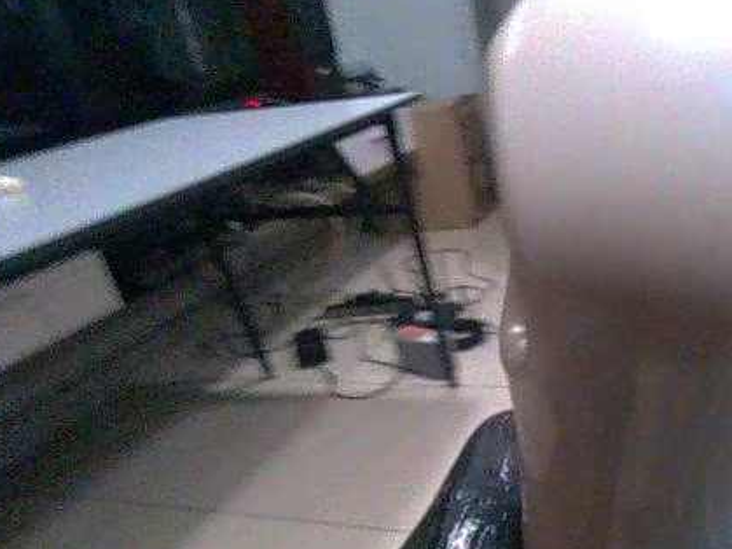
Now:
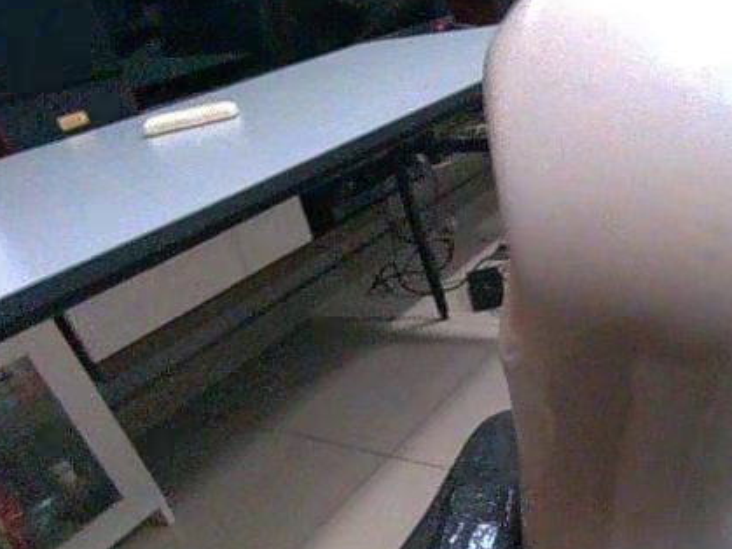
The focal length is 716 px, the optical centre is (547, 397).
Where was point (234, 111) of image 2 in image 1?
[22, 185]
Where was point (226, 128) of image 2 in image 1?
[14, 200]
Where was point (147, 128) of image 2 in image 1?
out of view
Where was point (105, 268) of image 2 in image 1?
out of view
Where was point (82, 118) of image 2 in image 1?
out of view
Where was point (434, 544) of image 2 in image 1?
on the gripper
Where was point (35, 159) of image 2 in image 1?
out of view
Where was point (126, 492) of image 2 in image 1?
out of view
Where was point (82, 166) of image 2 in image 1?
out of view
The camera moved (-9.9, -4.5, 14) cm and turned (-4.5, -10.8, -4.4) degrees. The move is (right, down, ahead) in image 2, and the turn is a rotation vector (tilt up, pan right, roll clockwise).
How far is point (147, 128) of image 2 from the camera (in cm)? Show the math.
In image 1: out of view, so can't triangulate
Depth by eye ≈ 94.8 cm
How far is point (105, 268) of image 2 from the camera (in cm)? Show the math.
In image 1: out of view, so can't triangulate
Depth by eye ≈ 55.8 cm
